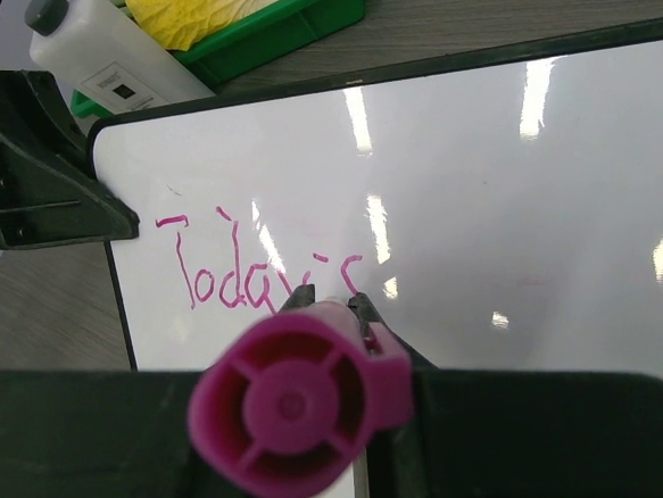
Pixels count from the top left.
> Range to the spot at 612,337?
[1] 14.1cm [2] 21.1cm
[1]
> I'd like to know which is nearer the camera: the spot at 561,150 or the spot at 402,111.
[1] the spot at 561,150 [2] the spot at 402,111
[1]
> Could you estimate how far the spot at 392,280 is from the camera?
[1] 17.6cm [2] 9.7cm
[1]
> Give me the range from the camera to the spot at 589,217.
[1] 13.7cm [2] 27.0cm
[1]
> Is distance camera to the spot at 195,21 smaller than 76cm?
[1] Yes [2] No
[1]
